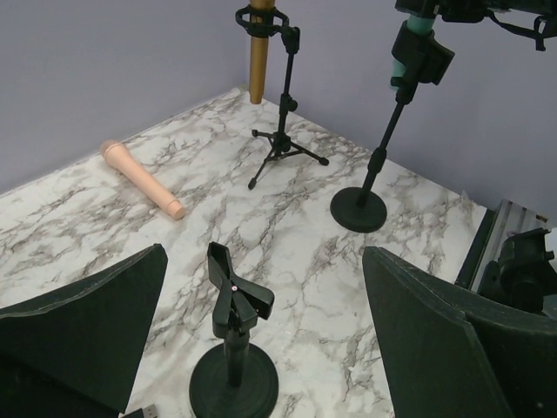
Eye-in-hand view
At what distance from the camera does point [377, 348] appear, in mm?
482 millimeters.
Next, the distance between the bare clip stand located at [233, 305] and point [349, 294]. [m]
0.316 meters.
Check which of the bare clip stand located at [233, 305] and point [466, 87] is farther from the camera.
Point [466, 87].
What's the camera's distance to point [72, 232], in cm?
55.8 centimeters.
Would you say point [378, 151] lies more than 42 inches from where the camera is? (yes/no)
No.
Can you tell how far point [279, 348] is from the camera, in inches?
18.3 inches.
